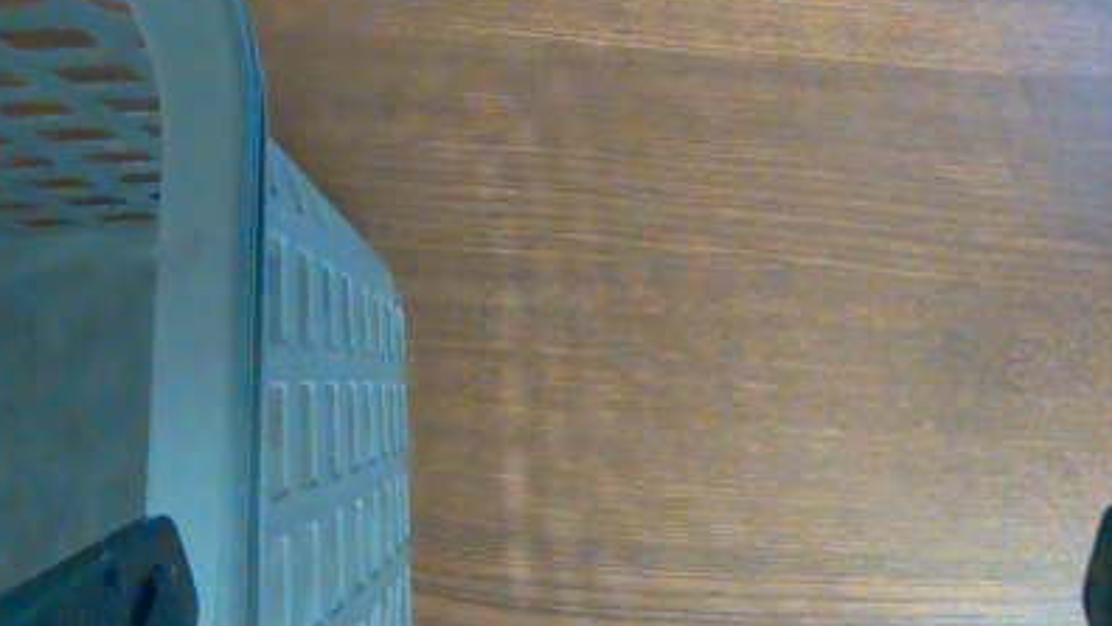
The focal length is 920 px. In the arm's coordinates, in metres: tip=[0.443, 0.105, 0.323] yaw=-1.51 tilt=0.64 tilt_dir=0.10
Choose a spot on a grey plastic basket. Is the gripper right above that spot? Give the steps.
Grey plastic basket: at (77, 324)
Spot straight below the gripper: (660, 448)
Offset right in the picture ≈ -0.277 m
Offset up in the picture ≈ 0.053 m
Picture right, in the arm's axes = (cos(yaw), sin(yaw)) = (cos(-1.51), sin(-1.51)) = (0.061, -0.998)
Picture up, in the arm's axes = (-sin(yaw), cos(yaw)) = (0.998, 0.061)
Move = offset right × picture right + offset up × picture up = -0.277 × (0.061, -0.998) + 0.053 × (0.998, 0.061) = (0.036, 0.280) m
Target = tip + move = (0.443, 0.105) + (0.036, 0.280) = (0.479, 0.385) m
Length of the move = √(0.036² + 0.280²) = 0.282 m
Lined up (within 0.02 m)? 0.282 ≥ 0.02, so no
